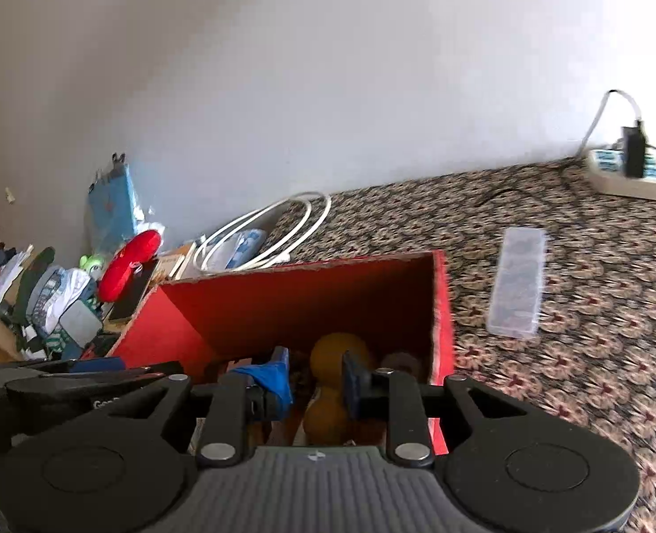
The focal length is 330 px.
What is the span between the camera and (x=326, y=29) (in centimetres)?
44.2

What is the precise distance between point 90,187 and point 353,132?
821 millimetres

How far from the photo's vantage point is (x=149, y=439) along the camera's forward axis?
5.3 cm

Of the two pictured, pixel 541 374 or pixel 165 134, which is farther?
pixel 165 134

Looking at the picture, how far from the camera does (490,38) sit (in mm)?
378

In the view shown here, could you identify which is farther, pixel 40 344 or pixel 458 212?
pixel 40 344

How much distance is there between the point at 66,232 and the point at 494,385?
1.440 m

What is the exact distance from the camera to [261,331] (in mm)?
336

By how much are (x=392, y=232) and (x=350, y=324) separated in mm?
223

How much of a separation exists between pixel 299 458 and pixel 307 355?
10.40 inches

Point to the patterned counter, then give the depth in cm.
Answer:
[585,384], 21.0 cm

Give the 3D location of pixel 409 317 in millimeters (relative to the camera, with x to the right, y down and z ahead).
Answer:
(67, 42, 266)

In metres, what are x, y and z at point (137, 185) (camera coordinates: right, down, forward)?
(-0.501, -0.219, 0.762)

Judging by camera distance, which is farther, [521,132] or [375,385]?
[521,132]

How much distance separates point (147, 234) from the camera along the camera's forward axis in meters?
0.669

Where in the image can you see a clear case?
(518, 289)

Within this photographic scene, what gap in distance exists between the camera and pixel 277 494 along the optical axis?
0.045 metres

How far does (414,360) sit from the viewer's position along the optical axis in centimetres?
28.4

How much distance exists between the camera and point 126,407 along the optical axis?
6.6 centimetres
